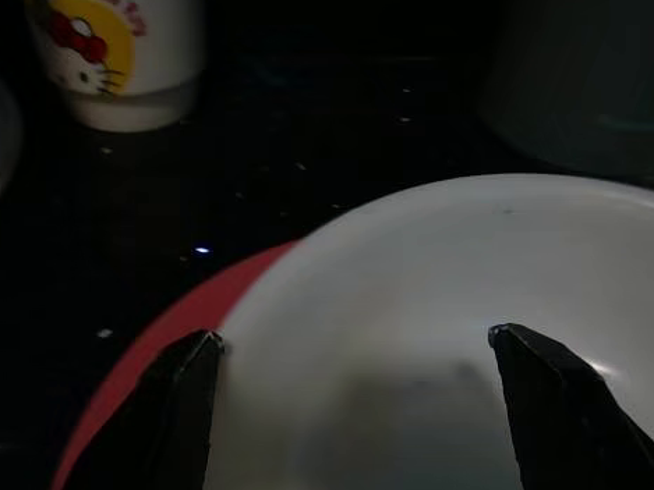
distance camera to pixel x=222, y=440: 4.3 inches
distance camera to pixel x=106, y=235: 9.2 inches
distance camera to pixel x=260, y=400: 4.7 inches
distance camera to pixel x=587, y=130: 11.2 inches
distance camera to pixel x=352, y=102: 13.1 inches
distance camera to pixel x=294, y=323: 5.2 inches
